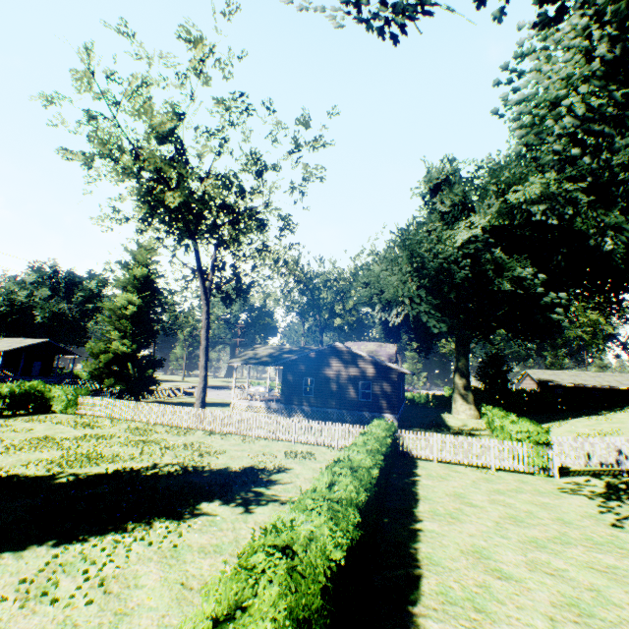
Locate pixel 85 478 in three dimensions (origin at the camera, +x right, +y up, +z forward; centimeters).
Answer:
(-795, -567, 1089)

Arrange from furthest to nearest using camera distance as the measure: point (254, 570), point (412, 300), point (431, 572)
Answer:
point (412, 300) → point (431, 572) → point (254, 570)

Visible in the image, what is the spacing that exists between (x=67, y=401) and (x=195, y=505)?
64.9 feet

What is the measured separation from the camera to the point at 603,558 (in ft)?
25.0

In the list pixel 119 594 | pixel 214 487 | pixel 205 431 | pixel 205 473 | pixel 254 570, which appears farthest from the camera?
pixel 205 431

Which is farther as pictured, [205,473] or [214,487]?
[205,473]

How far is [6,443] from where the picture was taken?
14.5m

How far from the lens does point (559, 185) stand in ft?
68.1

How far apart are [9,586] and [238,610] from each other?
18.8 feet

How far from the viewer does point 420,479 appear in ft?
42.2

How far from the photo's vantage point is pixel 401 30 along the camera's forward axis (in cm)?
813

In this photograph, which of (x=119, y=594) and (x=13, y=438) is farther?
(x=13, y=438)

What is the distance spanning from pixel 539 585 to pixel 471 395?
27501 mm

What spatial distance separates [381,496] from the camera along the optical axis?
9406mm

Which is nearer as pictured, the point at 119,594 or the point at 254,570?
the point at 254,570

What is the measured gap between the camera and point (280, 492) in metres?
10.6

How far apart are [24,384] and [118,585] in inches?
976

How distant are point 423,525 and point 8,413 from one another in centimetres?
2761

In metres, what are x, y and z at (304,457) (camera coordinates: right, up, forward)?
(-0.49, -6.72, 14.78)

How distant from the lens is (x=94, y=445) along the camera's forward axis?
49.4ft

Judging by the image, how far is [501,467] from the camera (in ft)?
48.0

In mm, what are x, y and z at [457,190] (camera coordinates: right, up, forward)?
(12653, 11001, 27828)

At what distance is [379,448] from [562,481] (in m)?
9.52
